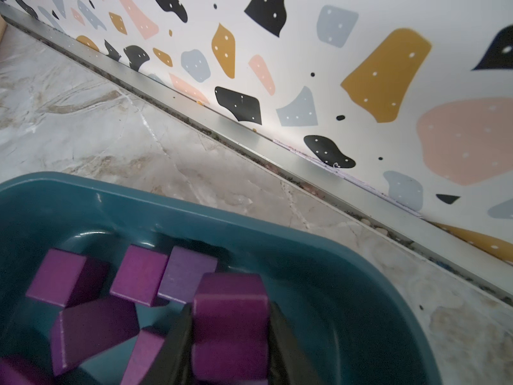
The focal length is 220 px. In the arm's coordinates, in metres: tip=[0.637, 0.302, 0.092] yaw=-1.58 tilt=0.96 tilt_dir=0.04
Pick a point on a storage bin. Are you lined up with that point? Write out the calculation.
Storage bin: pixel (327, 277)
Spot straight below the gripper: (232, 314)
Error right in the picture ≈ 0.052 m
Error up in the picture ≈ 0.017 m
Picture right, in the arm's axes = (cos(yaw), sin(yaw)) = (cos(-1.58), sin(-1.58)) = (-0.009, -1.000)
Picture up, in the arm's axes = (-sin(yaw), cos(yaw)) = (1.000, -0.009)
Move = error right × picture right + error up × picture up = 0.052 × (-0.009, -1.000) + 0.017 × (1.000, -0.009) = (0.017, -0.052) m
New position = tip + move = (0.637, 0.302) + (0.017, -0.052) = (0.654, 0.250) m
Distance to move = √(0.017² + (-0.052)²) = 0.055 m
Lined up (within 0.02 m)? 0.055 ≥ 0.02, so no
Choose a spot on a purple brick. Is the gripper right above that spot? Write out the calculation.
Purple brick: pixel (227, 293)
Spot straight below the gripper: (232, 314)
Error right in the picture ≈ -0.001 m
Error up in the picture ≈ 0.006 m
Picture right, in the arm's axes = (cos(yaw), sin(yaw)) = (cos(-1.58), sin(-1.58)) = (-0.009, -1.000)
Picture up, in the arm's axes = (-sin(yaw), cos(yaw)) = (1.000, -0.009)
Move = error right × picture right + error up × picture up = -0.001 × (-0.009, -1.000) + 0.006 × (1.000, -0.009) = (0.006, 0.001) m
New position = tip + move = (0.637, 0.302) + (0.006, 0.001) = (0.643, 0.303) m
Distance to move = √(0.006² + 0.001²) = 0.006 m
Lined up (within 0.02 m)? 0.006 < 0.02, so yes
